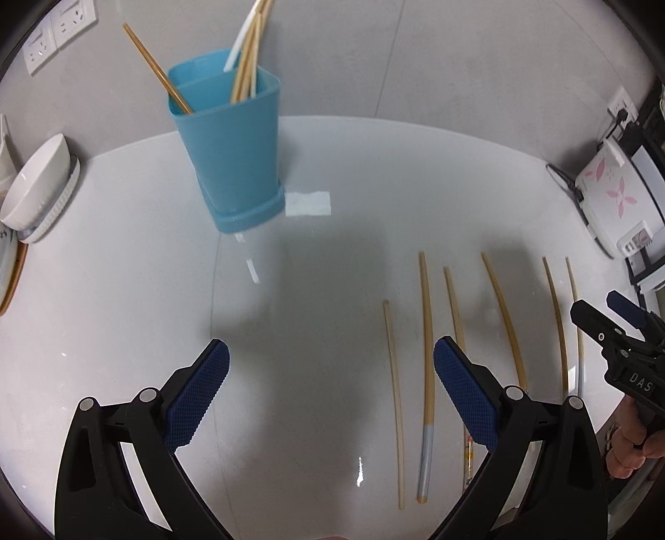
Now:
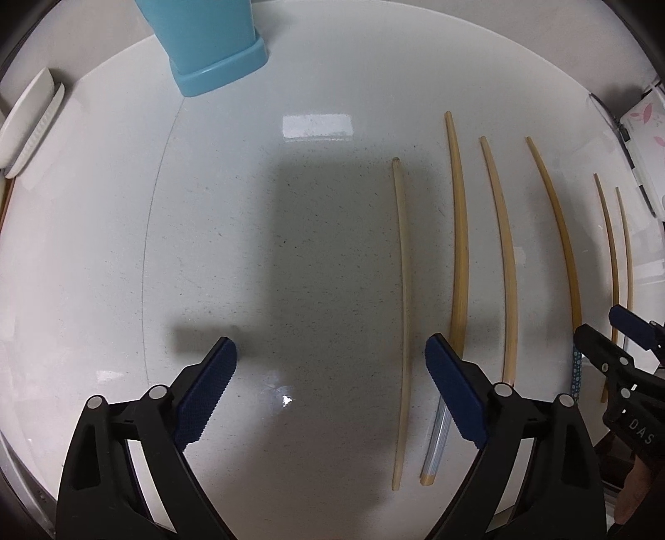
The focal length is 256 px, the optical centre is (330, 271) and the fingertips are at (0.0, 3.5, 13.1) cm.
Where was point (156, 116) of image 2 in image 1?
[198, 246]
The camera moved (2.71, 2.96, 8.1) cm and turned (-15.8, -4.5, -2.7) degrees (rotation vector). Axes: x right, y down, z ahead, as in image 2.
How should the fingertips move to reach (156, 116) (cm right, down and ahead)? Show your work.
Same point in image 1: (198, 246)
Lens distortion: too large to triangulate
Depth ≈ 13.8 cm
Right of the camera ≈ -13.7 cm
Down from the camera ≈ -12.2 cm
Offset = (right, down, depth) − fingertips = (-13.7, -12.2, 13.8) − (0.0, 3.5, 13.1) = (-13.7, -15.7, 0.7) cm
Between the fingers? no
